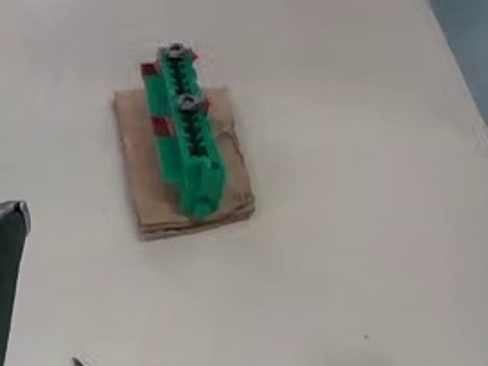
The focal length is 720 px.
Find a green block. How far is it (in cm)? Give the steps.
Pixel: (191, 164)
Opposite edges: (154, 140), (209, 125)
Size in pixels = √((209 - 154)² + (140 - 125)²) = 57 px
Real size ≈ 1.3 cm
Distance = focal length × real size / size in pixels = 720 × 1.3 / 57 = 16.4 cm
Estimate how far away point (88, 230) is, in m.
0.159
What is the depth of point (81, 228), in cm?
15.9
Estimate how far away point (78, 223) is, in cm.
16.0
